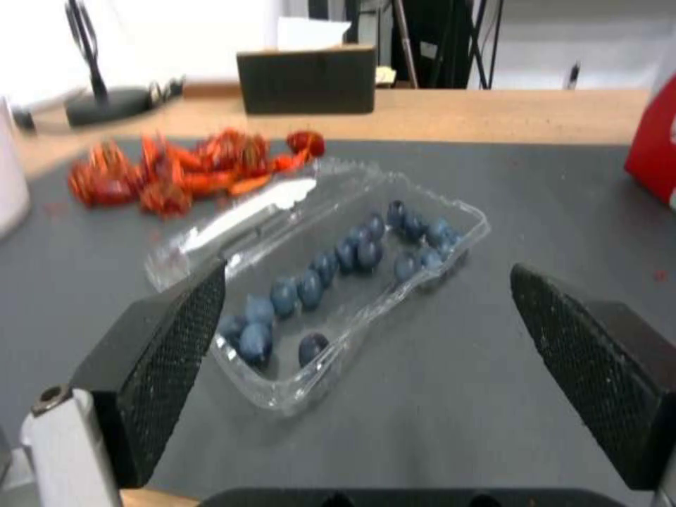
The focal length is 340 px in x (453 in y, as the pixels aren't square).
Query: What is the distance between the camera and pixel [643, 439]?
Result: roughly 7 centimeters
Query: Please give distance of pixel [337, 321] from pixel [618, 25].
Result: roughly 300 centimeters
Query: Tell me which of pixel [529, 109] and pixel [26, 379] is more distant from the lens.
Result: pixel [529, 109]
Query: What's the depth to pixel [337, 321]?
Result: roughly 23 centimeters
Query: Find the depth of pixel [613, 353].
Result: roughly 8 centimeters
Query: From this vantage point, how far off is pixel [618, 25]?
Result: roughly 225 centimeters
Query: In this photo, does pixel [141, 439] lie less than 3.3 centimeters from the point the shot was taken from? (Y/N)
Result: N
